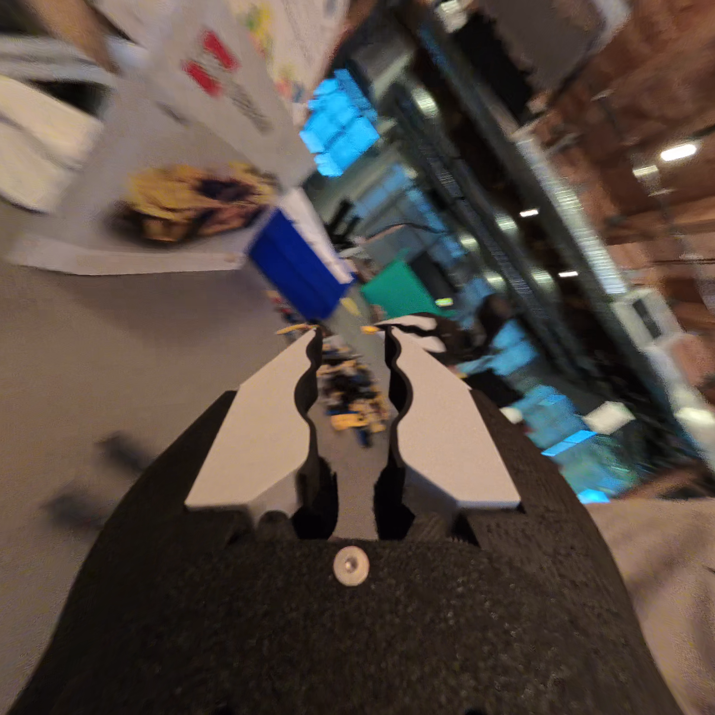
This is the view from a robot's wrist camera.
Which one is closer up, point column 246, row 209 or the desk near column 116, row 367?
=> desk near column 116, row 367
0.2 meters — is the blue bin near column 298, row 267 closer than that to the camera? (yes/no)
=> No.
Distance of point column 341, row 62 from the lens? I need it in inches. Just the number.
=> 171.9
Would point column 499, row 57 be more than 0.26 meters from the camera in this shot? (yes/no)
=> Yes.
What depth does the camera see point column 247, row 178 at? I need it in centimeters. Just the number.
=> 29.0
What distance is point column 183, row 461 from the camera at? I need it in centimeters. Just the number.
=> 7.1
